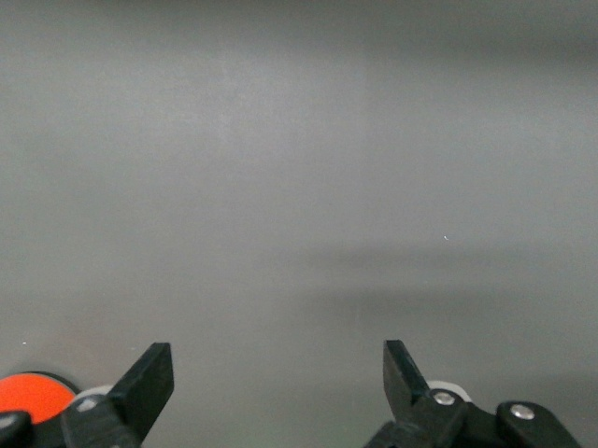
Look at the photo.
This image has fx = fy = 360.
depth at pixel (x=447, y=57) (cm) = 52.5
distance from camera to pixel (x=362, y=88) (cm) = 53.3
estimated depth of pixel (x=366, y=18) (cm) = 51.6
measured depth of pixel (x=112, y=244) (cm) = 57.3
